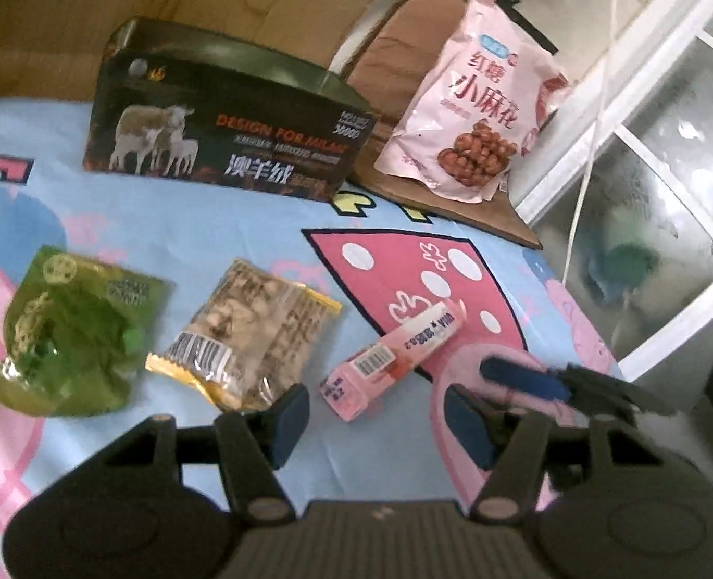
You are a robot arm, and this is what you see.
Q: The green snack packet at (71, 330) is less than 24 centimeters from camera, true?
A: Yes.
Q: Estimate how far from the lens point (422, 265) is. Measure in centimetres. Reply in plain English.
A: 31 centimeters.
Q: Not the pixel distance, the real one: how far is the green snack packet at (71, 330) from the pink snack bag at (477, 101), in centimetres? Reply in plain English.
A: Approximately 39 centimeters.
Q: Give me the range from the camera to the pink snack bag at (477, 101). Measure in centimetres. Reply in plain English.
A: That's 36 centimeters.
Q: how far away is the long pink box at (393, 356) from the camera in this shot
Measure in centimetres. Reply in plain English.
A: 19 centimeters, roughly.
